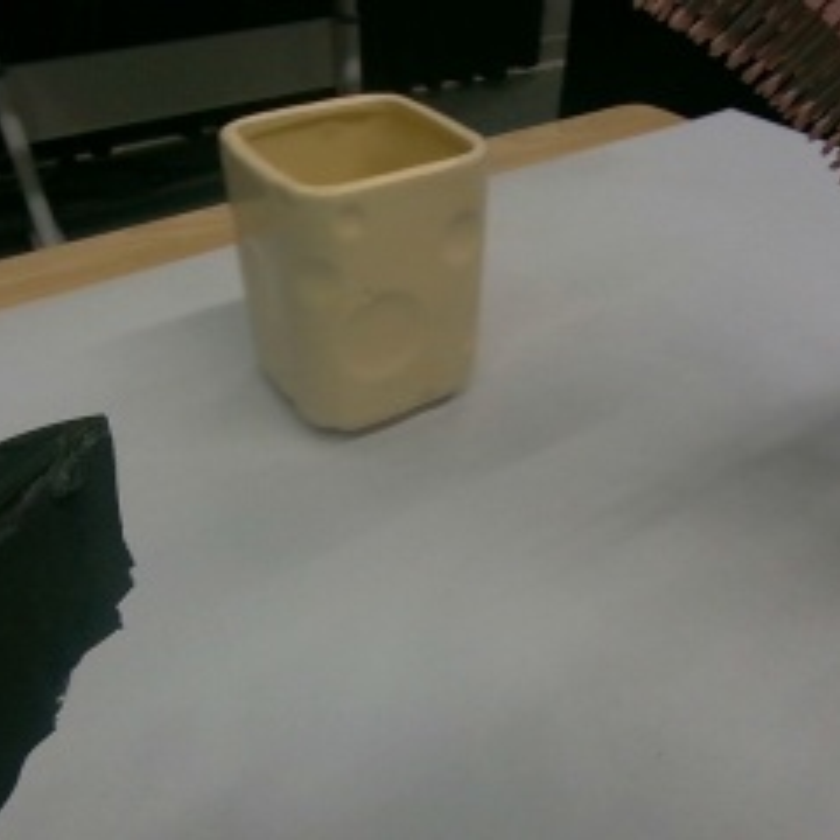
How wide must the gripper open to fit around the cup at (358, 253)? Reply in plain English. Just about 0.096 m.
